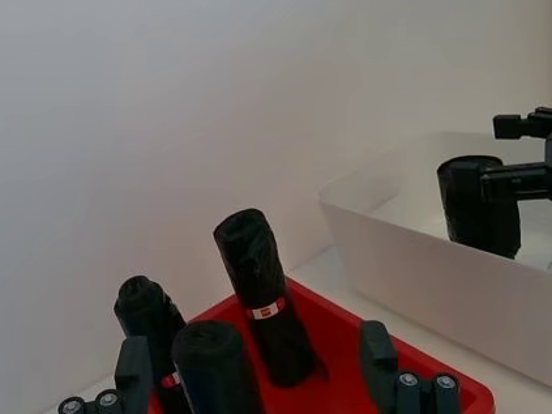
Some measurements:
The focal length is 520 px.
Query: For the surface at 111,154 and the surface at 191,361, which is farther from the camera? Tell me briefly.
Result: the surface at 111,154
Query: Camera distance of the surface at 205,33? Tell me briefly.
Result: It's roughly 51.2 cm from the lens.
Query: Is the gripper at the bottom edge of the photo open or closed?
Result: The gripper is open, with its two fingers spread apart.
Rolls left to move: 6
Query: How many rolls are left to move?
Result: There are 6 rolls left to move.
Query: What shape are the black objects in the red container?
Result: Cylindrical, like rolls
Query: Distance between the black roll at pixel 215,384 and the surface at 249,31 please
Tell me briefly.
Result: Looks like 38.5 cm.
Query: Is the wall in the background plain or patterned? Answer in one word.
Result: Plain
